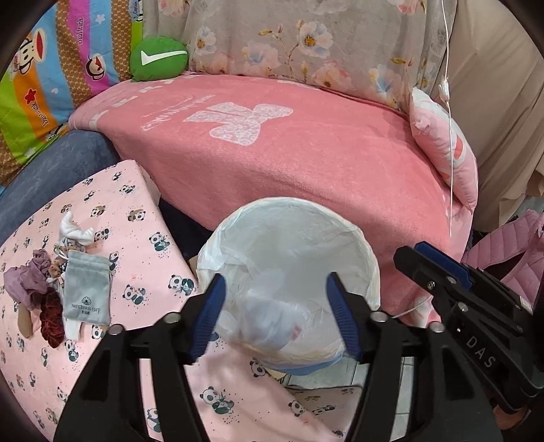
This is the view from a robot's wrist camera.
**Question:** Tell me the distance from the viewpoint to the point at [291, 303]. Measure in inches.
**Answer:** Depth: 16.1 inches.

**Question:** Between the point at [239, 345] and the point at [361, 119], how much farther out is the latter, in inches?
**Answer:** That's about 15.3 inches.

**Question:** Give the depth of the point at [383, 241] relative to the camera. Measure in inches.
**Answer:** Around 13.8 inches.

